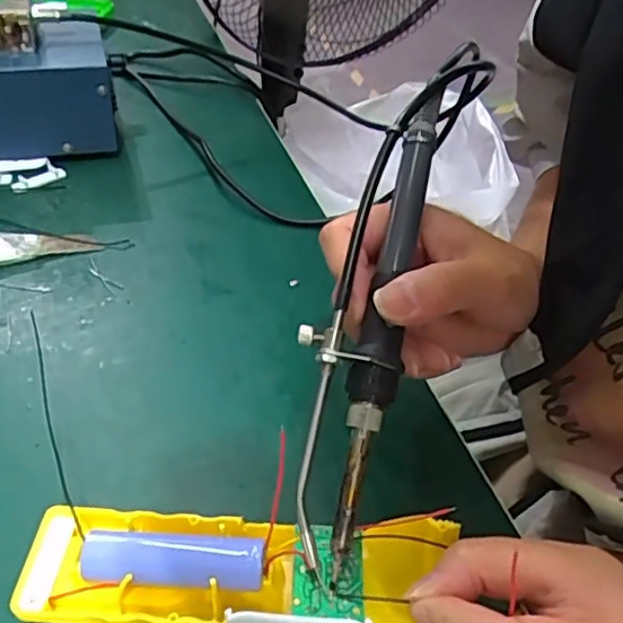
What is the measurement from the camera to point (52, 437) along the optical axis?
308mm

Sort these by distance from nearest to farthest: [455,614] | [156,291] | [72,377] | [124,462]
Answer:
[455,614], [124,462], [72,377], [156,291]

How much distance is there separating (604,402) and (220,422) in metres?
0.174

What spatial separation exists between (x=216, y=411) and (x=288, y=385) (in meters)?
0.040

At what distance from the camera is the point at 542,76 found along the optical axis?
0.354m

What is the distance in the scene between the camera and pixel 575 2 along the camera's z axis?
0.301 m

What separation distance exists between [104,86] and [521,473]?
1.185ft

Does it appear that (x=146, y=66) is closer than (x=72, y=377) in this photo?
No

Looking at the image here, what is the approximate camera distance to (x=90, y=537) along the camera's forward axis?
243 mm

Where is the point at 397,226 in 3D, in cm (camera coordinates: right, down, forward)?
(3.6, -3.5, 27.3)

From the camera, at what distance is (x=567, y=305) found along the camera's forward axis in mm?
273

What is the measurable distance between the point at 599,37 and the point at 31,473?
1.014 ft

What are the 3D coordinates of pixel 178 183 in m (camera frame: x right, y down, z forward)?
(-0.095, -0.091, 0.469)

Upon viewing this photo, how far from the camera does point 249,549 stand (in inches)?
9.48

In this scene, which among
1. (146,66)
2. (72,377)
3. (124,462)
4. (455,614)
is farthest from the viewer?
(146,66)

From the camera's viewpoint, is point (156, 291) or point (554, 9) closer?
point (554, 9)

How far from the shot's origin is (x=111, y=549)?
23.9 cm

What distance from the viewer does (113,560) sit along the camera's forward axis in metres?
0.237

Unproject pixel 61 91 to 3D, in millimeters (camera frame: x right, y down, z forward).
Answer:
(-165, -145, 434)

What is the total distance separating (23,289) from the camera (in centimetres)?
37.4

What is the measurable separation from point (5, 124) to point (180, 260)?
158 mm

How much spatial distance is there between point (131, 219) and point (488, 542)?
30.4 cm

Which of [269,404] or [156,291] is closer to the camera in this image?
[269,404]
